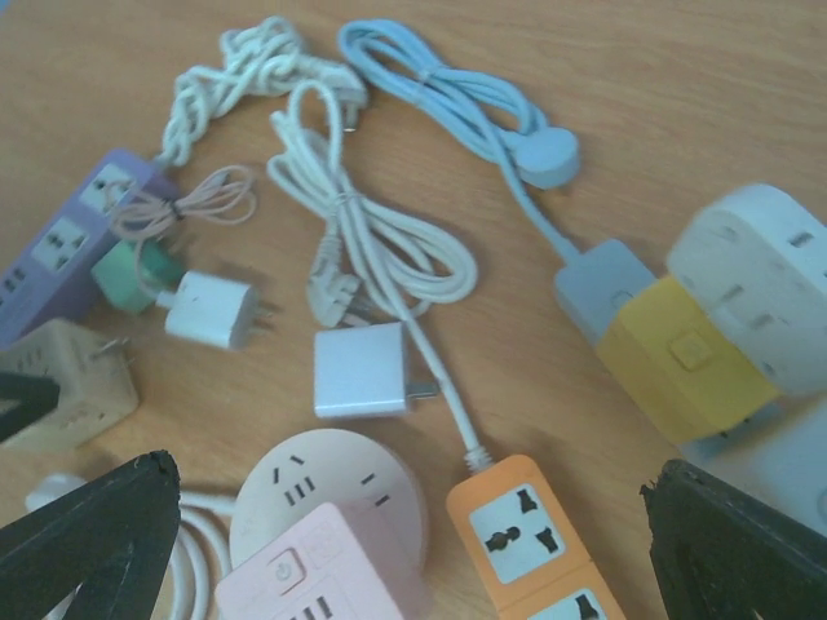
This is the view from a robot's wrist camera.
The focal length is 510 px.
Q1. After a quarter turn counterclockwise, is the pink cube block at pixel (322, 581) above or below the white rounded block at pixel (763, 266)?
A1. below

Q2. If the pink cube block at pixel (322, 581) is tapped gently on its right side as the camera sees it, so it shifts a bit, are the yellow block at pixel (680, 355) and the pink cube block at pixel (322, 581) further apart or closer together afterwards?
A2. further apart

Q3. Does hugging the left side of the frame give more or less clearance from the white rounded block at pixel (763, 266) than hugging the right side?
A3. more

Q4. To move the yellow block at pixel (680, 355) farther from the middle of the picture, which way would it have to go, right or left?
A4. right

